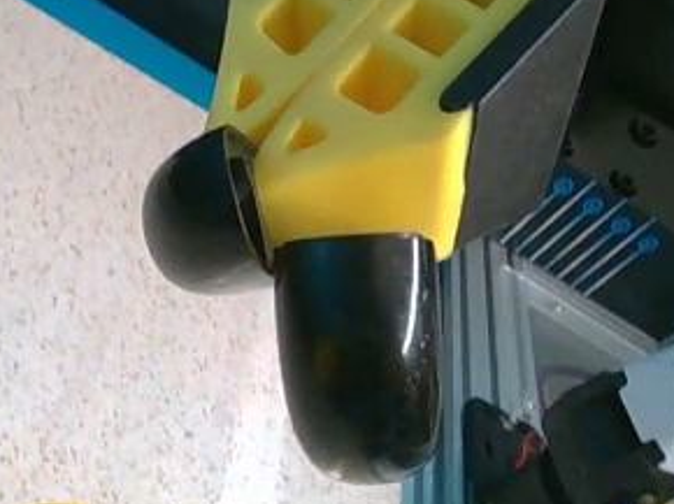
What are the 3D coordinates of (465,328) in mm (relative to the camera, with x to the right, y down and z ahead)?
(106, 62, 744)

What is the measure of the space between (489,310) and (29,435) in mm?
434

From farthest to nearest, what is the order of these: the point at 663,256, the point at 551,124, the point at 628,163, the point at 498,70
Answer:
the point at 663,256
the point at 628,163
the point at 551,124
the point at 498,70

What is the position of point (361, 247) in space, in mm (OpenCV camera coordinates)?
(4, -1, 139)

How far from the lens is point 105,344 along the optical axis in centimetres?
52.2

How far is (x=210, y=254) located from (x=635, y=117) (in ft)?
0.30

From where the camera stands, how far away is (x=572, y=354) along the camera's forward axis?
82.5cm

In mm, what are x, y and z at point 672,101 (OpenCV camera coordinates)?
(64, -29, 170)

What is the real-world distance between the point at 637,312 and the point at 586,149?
29.94 inches

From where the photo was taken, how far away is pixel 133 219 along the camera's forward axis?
1.954ft

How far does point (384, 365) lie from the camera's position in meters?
0.13

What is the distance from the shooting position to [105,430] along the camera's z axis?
487 mm

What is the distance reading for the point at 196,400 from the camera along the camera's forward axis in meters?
0.54

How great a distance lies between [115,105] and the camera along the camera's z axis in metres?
0.66

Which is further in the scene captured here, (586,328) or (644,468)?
(586,328)

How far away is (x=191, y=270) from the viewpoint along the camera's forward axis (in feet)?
0.46

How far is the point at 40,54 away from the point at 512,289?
448 mm

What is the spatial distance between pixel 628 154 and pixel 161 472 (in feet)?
1.23

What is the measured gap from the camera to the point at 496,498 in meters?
0.60

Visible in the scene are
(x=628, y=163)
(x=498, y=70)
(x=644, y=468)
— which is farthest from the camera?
(x=644, y=468)

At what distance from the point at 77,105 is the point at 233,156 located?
532mm

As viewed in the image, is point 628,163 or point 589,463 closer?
point 628,163
